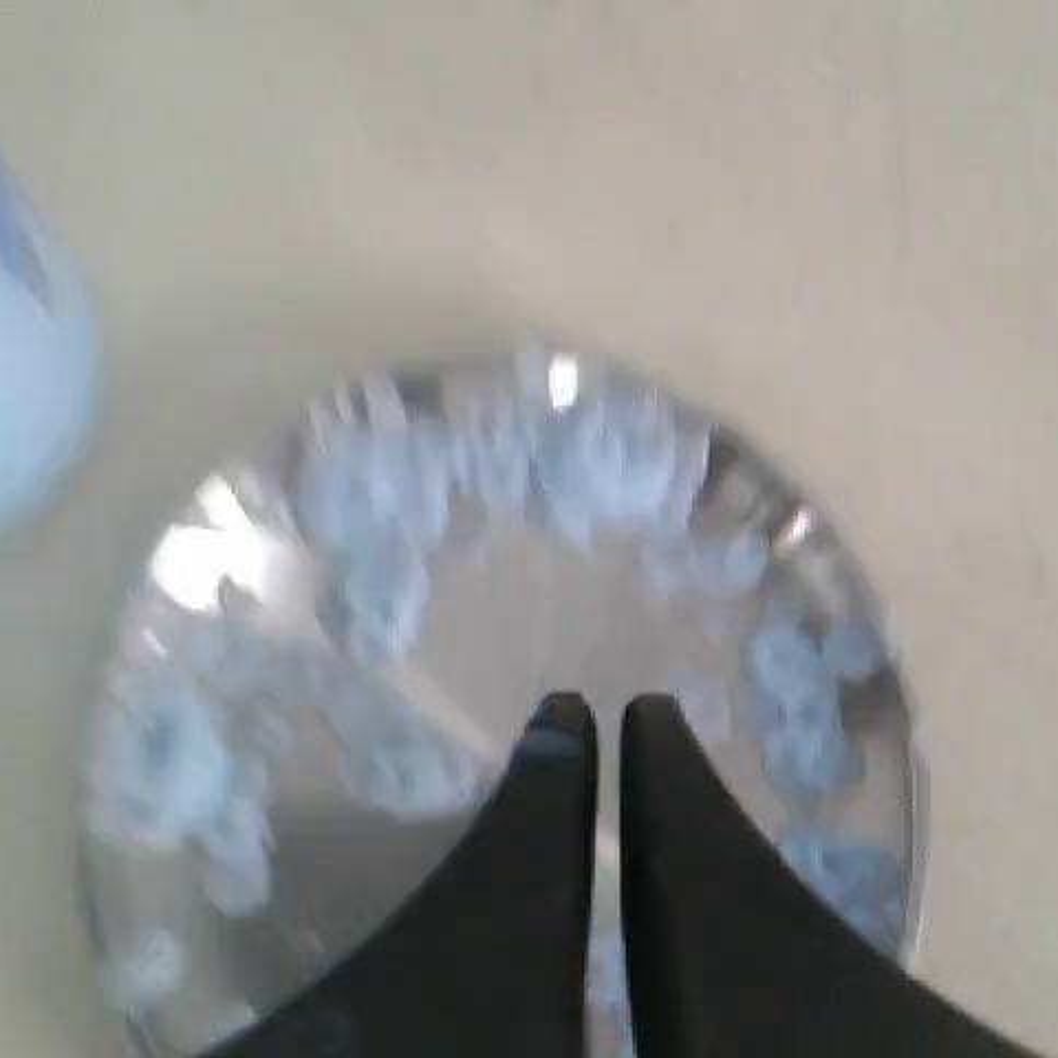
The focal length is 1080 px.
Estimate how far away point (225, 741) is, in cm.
24.9
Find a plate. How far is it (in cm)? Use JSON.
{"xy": [463, 541], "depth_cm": 27.0}
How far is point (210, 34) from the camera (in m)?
0.29
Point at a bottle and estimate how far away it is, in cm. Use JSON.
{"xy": [12, 373], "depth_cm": 21.1}
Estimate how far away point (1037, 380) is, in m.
0.32
